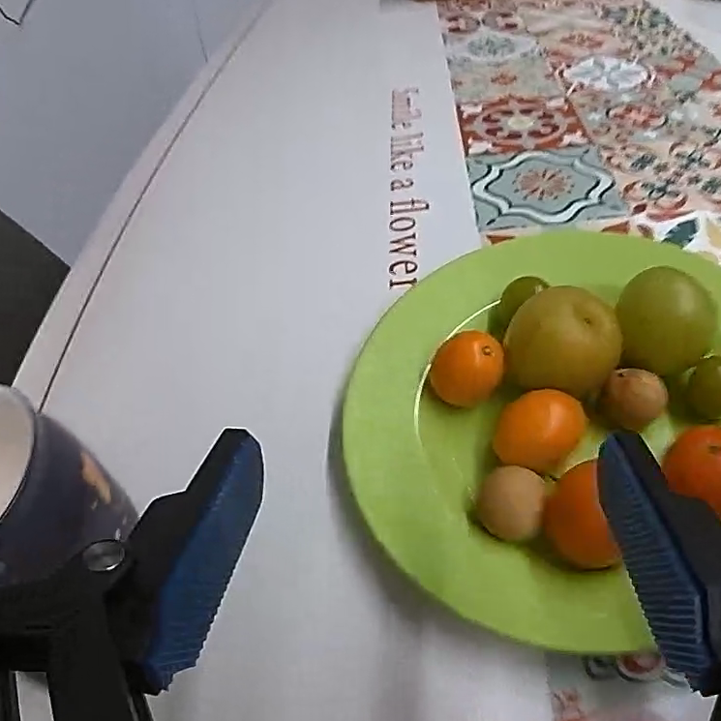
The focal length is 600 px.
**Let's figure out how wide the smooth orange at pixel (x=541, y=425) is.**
Roughly 3.3 cm.

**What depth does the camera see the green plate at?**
Roughly 23.7 cm.

